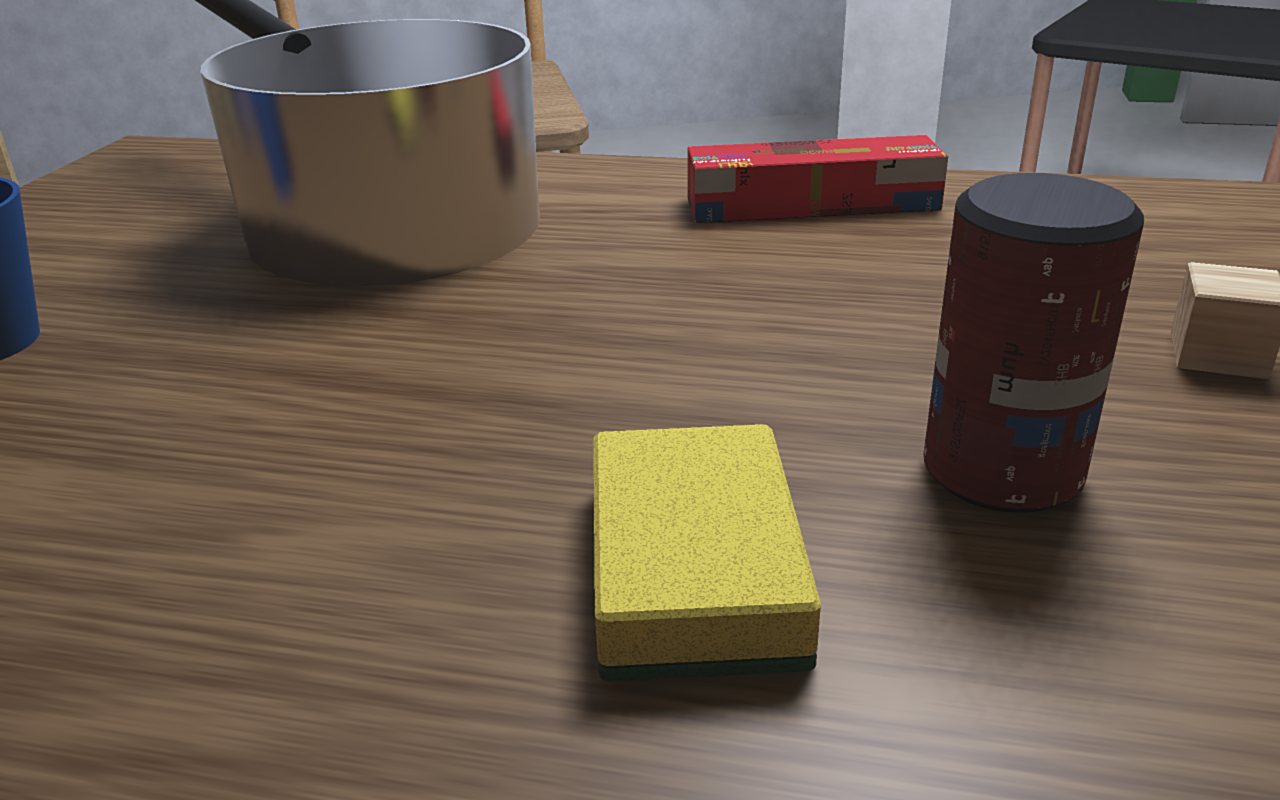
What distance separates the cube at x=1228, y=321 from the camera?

50.8 centimetres.

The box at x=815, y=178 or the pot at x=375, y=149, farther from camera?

The box.

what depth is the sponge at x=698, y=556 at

36.8 centimetres.

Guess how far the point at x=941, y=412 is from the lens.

43.2 centimetres.

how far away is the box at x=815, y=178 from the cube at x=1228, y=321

27.7 centimetres.

